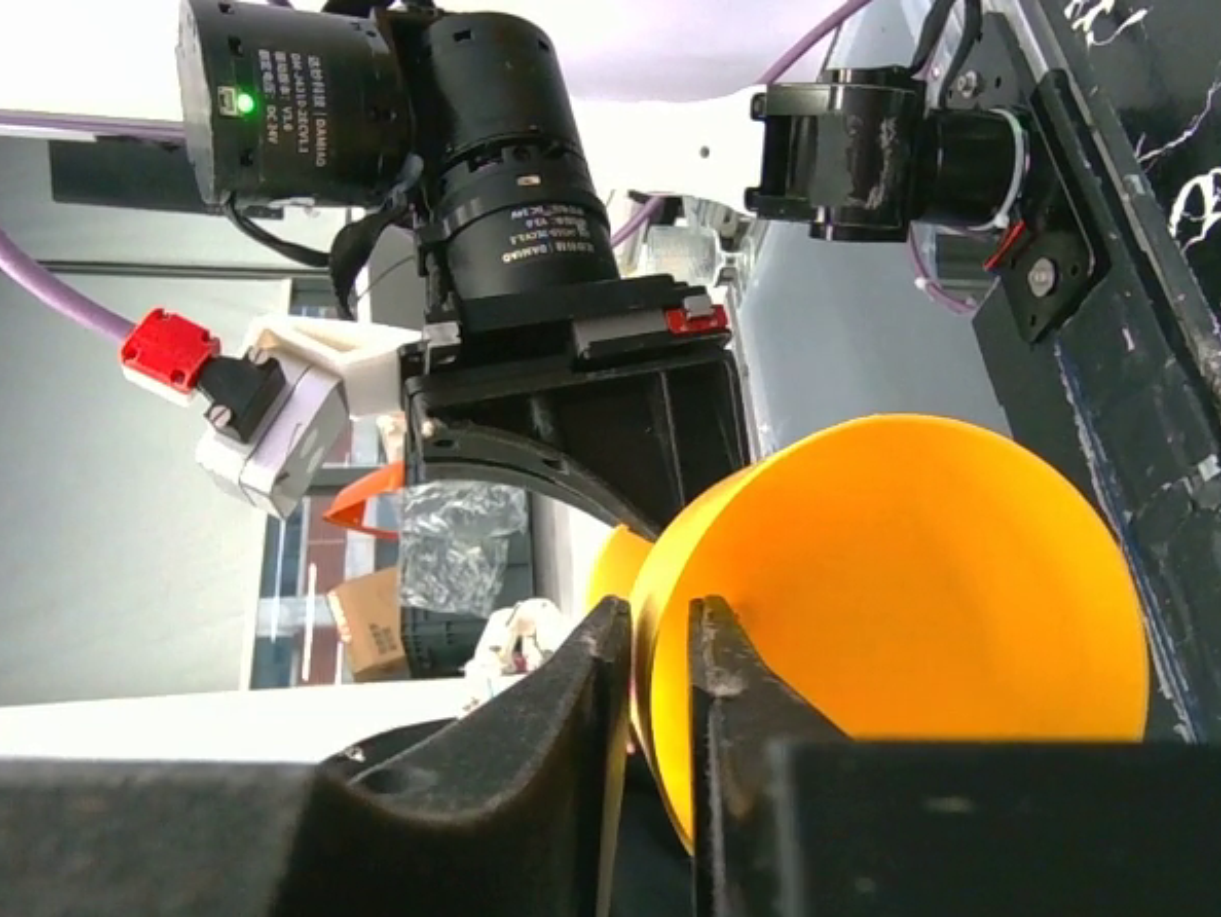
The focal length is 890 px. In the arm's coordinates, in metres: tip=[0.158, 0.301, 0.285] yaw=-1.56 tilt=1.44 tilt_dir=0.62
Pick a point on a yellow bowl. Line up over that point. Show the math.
Yellow bowl: at (909, 560)
Spot straight below the gripper: (817, 605)
Offset right in the picture: about 0.007 m
Offset up in the picture: about 0.008 m
Picture right, in the arm's axes = (cos(yaw), sin(yaw)) = (cos(-1.56), sin(-1.56)) = (0.011, -1.000)
Picture up, in the arm's axes = (-sin(yaw), cos(yaw)) = (1.000, 0.011)
Move = offset right * picture right + offset up * picture up = 0.007 * (0.011, -1.000) + 0.008 * (1.000, 0.011) = (0.008, -0.007) m
Target = tip + move = (0.158, 0.301) + (0.008, -0.007) = (0.166, 0.294) m
Distance to move = sqrt(0.008^2 + (-0.007)^2) = 0.011 m
Lined up already (within 0.02 m)? 0.011 < 0.02, so yes
